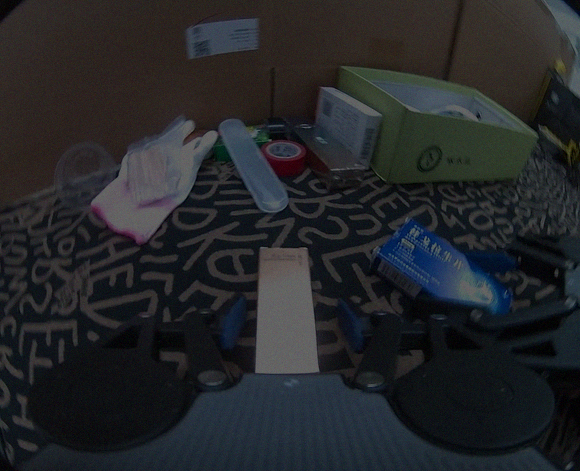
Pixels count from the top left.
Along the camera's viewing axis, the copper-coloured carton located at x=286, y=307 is fourteen centimetres out.
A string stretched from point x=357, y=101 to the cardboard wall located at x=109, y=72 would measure twenty-eight centimetres.
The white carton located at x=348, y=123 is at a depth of twenty-seven centimetres.
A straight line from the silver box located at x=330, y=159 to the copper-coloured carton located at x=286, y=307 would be sixteen centimetres long.
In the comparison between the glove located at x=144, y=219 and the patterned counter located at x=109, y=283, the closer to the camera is the patterned counter.
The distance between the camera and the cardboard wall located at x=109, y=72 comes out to twenty centimetres.
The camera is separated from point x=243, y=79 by twenty-eight centimetres.
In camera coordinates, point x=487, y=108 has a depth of thirty-three centimetres.
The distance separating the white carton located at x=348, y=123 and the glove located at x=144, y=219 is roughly twenty-three centimetres.
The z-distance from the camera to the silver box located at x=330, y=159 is twenty-five centimetres.
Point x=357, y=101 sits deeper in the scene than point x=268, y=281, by twelve centimetres.
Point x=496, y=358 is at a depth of five centimetres.
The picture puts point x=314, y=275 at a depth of eighteen centimetres.
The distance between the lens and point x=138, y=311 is fifteen centimetres.
